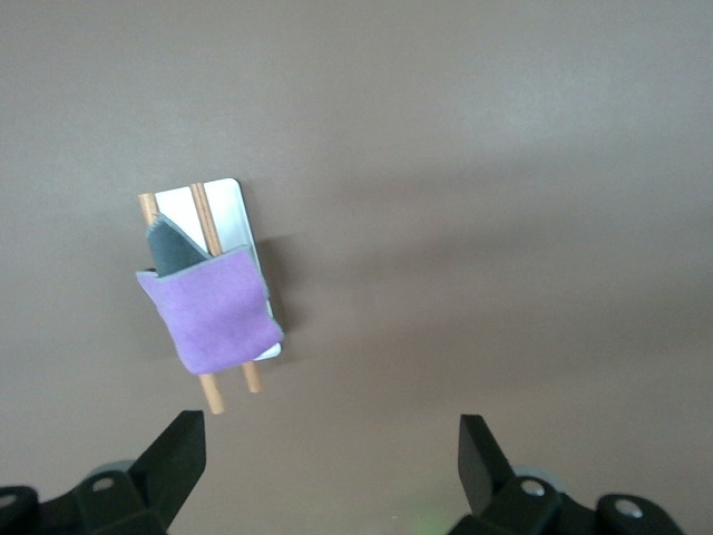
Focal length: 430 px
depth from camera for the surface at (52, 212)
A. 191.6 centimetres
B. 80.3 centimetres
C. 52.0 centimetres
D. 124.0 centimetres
C
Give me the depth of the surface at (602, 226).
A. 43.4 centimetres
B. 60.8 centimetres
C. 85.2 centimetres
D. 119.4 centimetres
B
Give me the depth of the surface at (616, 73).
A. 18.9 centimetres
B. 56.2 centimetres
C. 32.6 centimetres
B
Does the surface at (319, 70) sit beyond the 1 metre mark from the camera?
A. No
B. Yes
A
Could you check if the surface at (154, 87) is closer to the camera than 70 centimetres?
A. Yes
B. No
A
